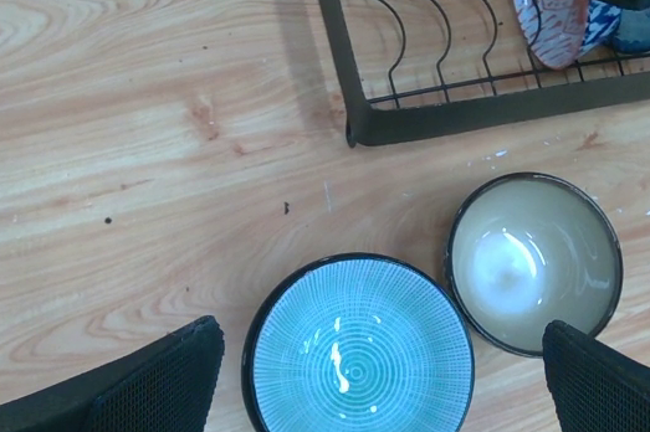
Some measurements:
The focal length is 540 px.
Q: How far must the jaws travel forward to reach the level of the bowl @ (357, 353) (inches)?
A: Estimated 2.6 inches.
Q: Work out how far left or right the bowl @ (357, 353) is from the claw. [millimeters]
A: Roughly 15 millimeters left.
